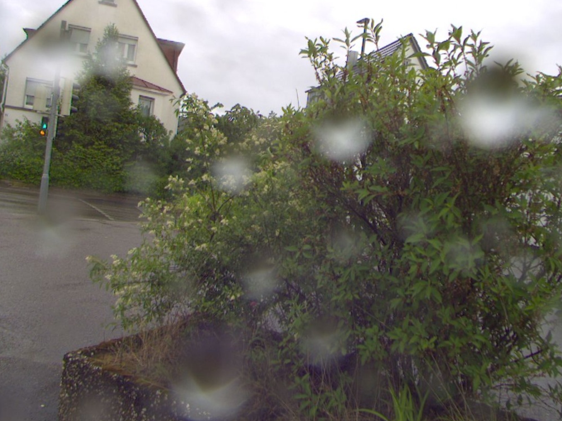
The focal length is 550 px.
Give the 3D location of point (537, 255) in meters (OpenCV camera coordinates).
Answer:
(1.02, 0.17, 2.20)

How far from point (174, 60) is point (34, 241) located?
2210 centimetres

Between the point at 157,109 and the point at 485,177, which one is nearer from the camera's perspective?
the point at 485,177

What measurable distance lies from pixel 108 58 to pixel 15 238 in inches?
723

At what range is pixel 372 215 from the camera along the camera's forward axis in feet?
7.02

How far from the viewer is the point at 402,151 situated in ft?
7.51

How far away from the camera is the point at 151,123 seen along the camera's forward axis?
2475 centimetres

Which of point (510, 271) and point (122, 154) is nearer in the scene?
point (510, 271)

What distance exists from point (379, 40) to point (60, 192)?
2348 centimetres

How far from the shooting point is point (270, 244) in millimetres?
3186

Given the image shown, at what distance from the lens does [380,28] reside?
7.54 ft

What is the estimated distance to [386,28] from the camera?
8.06 feet

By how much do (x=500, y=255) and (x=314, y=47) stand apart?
3.95 feet

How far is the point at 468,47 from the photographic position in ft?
6.92

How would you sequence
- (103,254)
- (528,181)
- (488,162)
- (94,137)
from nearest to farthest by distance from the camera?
1. (488,162)
2. (528,181)
3. (103,254)
4. (94,137)

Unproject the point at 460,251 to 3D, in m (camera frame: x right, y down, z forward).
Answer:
(0.64, 0.14, 1.98)

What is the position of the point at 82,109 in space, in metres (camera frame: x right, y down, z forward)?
(-8.88, -4.35, 24.42)

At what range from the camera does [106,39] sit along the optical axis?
83.3ft

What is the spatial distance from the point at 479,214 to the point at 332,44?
3.34 feet

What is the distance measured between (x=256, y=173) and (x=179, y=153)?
23.6m

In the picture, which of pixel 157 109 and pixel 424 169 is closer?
pixel 424 169

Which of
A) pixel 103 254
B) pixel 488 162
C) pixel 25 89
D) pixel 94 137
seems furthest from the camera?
pixel 25 89

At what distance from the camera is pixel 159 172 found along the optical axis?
2530 cm
